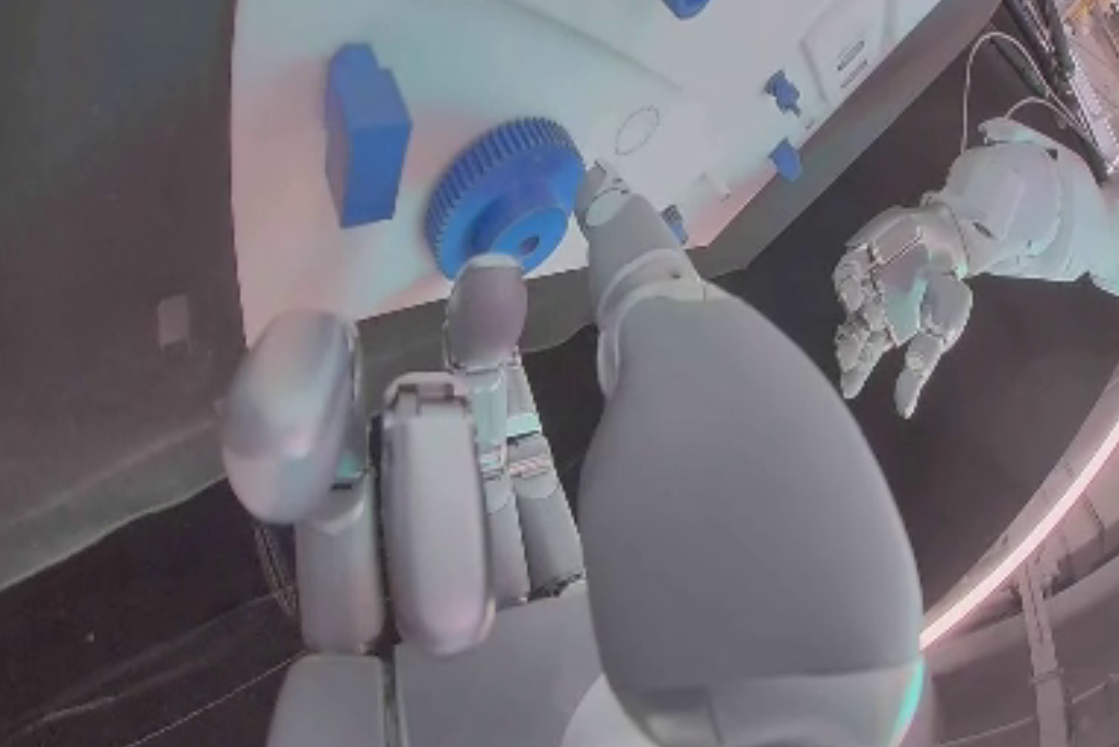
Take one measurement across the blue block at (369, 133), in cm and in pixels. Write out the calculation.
Real size ≈ 3.1 cm
Endpoints: (369, 45), (369, 224)
Size in pixels = 224 − 45 = 179 px
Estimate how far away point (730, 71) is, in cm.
15.1
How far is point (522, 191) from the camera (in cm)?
11.5
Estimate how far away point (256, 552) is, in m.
0.46
